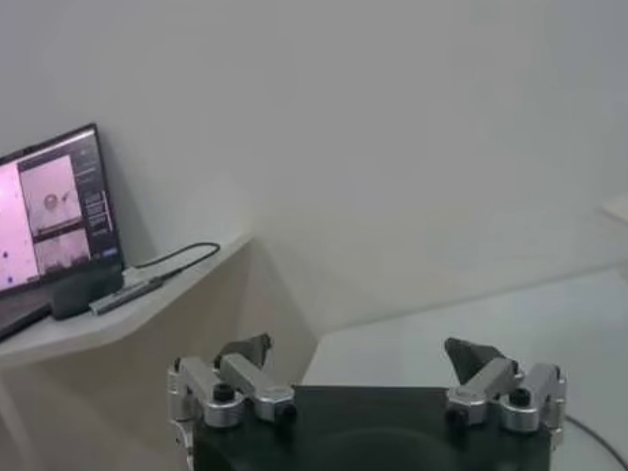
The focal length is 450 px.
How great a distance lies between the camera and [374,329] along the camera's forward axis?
710 mm

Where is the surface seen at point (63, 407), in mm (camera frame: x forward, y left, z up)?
(991, 538, -370)

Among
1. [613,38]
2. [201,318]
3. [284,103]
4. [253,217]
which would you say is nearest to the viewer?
[613,38]

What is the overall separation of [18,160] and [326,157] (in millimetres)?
587

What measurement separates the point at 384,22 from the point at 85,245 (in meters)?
0.62

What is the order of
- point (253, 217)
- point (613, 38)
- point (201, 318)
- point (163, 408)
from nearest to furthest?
point (613, 38), point (253, 217), point (201, 318), point (163, 408)

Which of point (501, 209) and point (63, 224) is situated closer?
point (501, 209)

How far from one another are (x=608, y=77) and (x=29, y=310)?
83.2 centimetres

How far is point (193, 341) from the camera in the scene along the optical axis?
861mm

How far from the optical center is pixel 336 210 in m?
0.73

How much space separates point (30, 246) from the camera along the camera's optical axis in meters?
0.84

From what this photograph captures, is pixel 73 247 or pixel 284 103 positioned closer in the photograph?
pixel 284 103

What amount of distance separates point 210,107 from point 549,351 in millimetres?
612

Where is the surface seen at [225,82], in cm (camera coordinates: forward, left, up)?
(73.5, 14.1, 24.6)

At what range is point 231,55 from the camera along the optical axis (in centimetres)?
72.3

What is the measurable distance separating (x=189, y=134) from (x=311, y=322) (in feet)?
1.25

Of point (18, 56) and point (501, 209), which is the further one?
point (18, 56)

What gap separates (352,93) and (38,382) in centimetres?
89.7

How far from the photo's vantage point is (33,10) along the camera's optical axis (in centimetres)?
80.1

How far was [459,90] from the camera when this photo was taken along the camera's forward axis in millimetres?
640

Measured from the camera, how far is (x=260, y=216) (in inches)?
30.30

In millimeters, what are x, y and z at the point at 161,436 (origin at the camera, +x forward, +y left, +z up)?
(933, 310, -410)

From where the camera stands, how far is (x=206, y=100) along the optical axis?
2.466 ft
